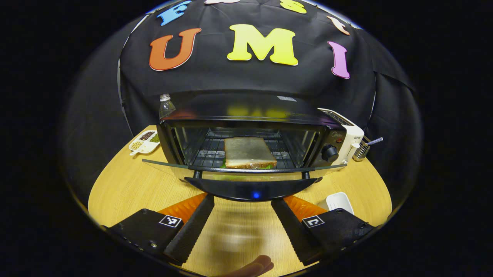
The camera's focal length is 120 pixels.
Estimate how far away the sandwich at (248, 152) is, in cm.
26.1
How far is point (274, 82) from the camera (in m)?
0.496
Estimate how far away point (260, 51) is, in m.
0.412
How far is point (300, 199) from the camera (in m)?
0.112
